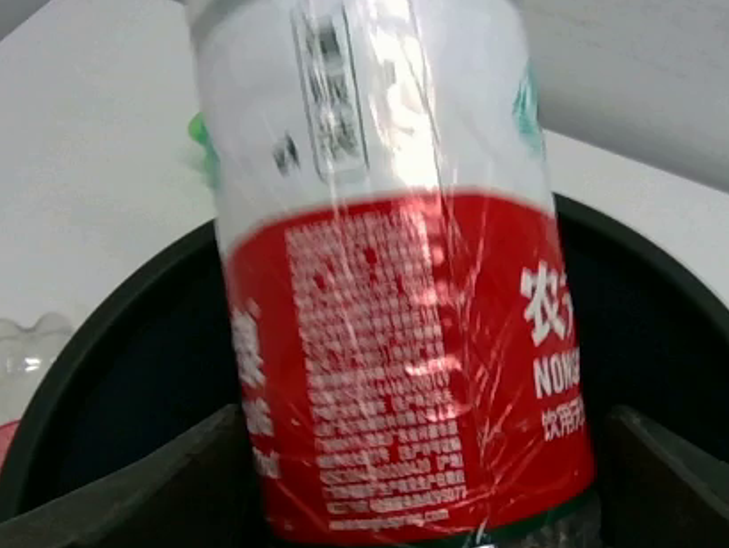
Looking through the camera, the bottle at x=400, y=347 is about 11.1 centimetres away.
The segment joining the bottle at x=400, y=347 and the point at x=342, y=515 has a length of 2.9 centimetres.
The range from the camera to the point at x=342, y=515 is 11.1 centimetres.
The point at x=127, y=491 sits 9.8 centimetres from the camera.
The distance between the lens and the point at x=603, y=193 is 51.8 centimetres.
